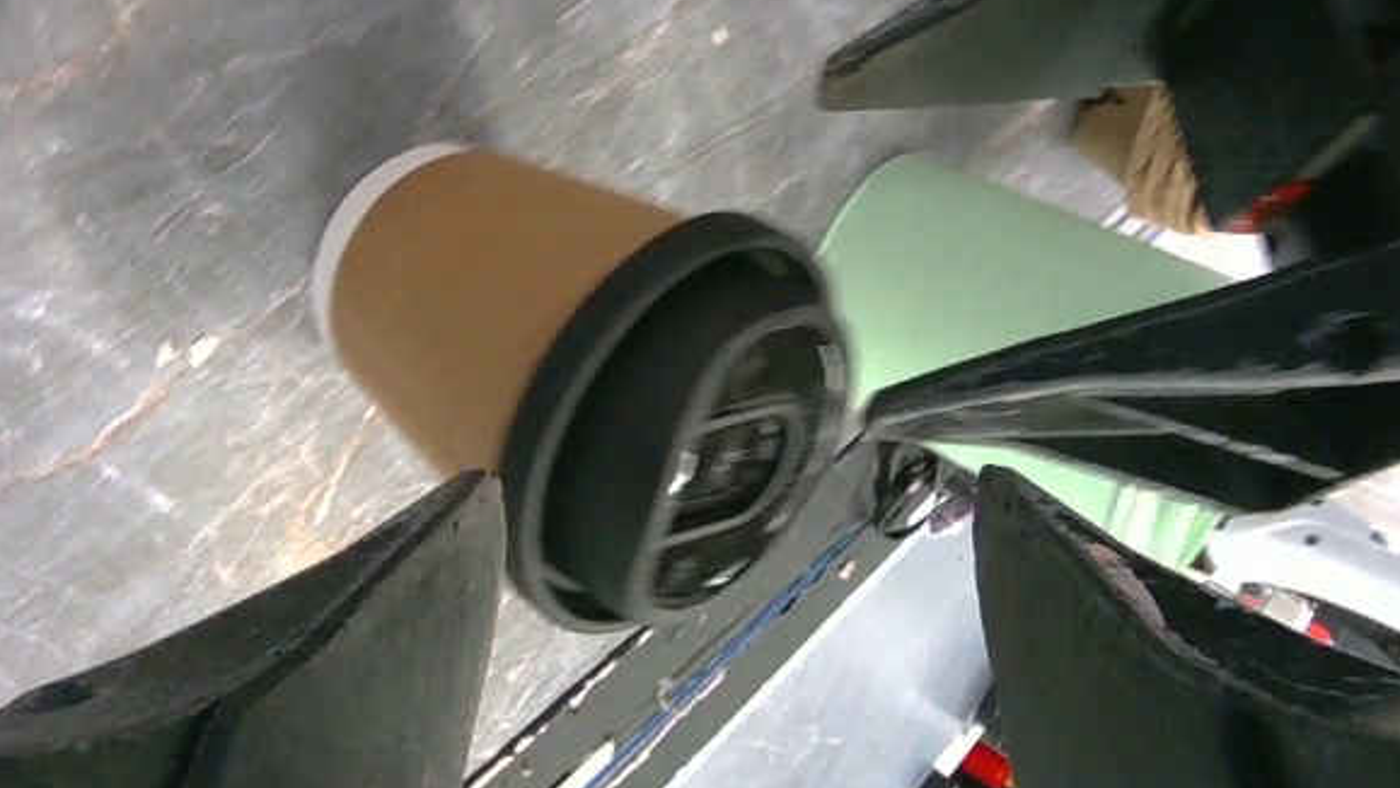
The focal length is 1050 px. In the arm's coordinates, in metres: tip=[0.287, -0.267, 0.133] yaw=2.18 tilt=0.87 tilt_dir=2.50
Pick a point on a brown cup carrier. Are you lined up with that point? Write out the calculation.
Brown cup carrier: at (591, 342)
Going straight down, the gripper lands at: (551, 371)
Error right in the picture ~ 0.007 m
Error up in the picture ~ 0.003 m
Picture right, in the arm's axes = (cos(yaw), sin(yaw)) = (cos(2.18), sin(2.18)) = (-0.572, 0.820)
Picture up, in the arm's axes = (-sin(yaw), cos(yaw)) = (-0.820, -0.572)
Move = error right * picture right + error up * picture up = 0.007 * (-0.572, 0.820) + 0.003 * (-0.820, -0.572) = (-0.006, 0.004) m
New position = tip + move = (0.287, -0.267) + (-0.006, 0.004) = (0.281, -0.263) m
Distance to move = sqrt((-0.006)**2 + 0.004**2) = 0.007 m
Lined up (within 0.02 m)? 0.007 < 0.02, so yes
